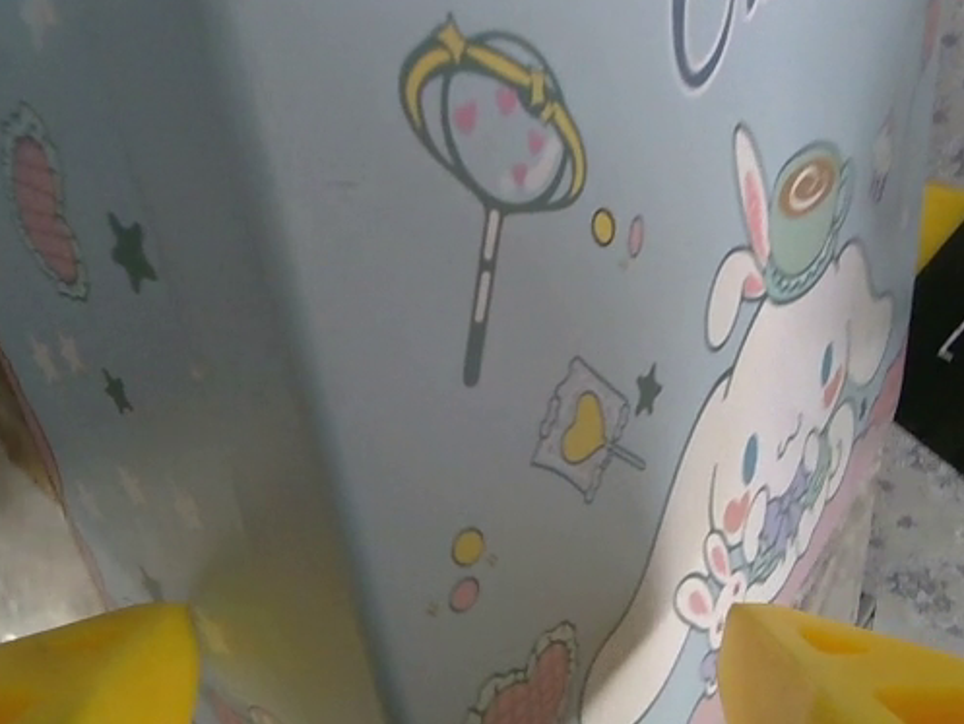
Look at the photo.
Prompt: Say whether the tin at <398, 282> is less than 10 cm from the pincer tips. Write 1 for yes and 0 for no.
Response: 1

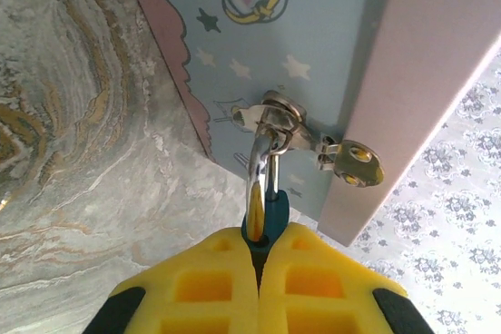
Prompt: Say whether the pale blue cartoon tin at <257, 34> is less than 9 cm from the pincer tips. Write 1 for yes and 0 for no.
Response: 1

